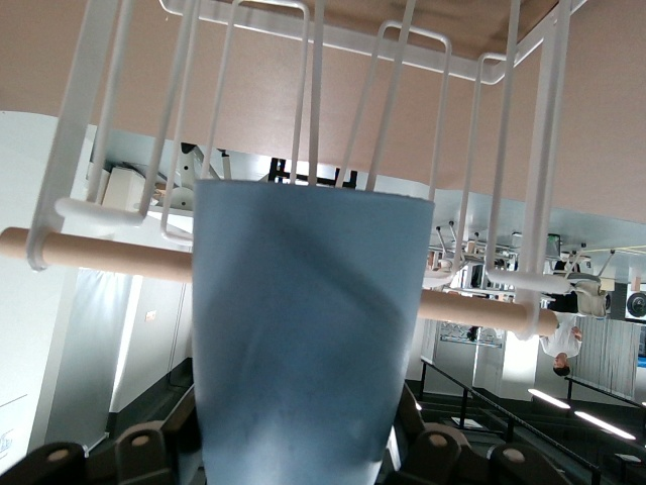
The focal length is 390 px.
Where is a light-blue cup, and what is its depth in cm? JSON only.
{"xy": [308, 273], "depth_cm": 10.3}
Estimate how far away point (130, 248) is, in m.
0.166
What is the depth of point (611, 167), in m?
0.412
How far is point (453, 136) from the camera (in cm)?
39.8
